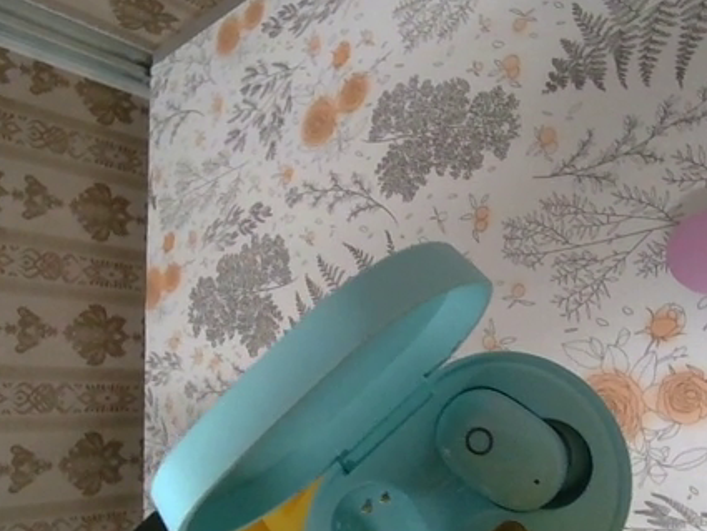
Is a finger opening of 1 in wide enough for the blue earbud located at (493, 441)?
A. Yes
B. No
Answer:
A. Yes
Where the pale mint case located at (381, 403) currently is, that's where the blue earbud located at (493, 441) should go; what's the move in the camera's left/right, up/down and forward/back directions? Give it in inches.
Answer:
left by 0.7 in, then up by 0.2 in, then forward by 0.3 in
